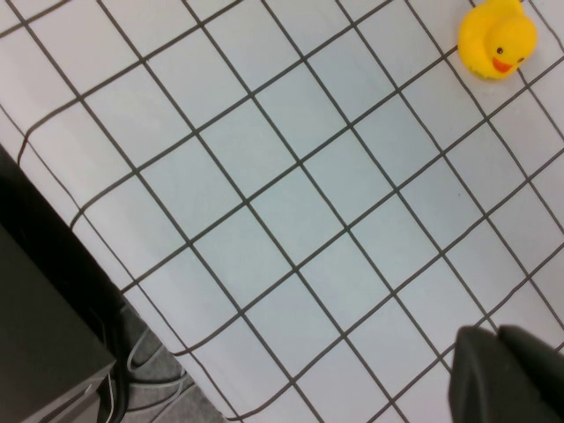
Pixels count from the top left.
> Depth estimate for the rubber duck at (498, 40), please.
307 mm
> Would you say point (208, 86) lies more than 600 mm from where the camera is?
No
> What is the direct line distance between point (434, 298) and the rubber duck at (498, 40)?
154 mm
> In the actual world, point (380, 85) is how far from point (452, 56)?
54 mm
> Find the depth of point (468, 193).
330 mm
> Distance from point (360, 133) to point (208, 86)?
92 mm
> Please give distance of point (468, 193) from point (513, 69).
77 mm
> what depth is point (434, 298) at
319 mm
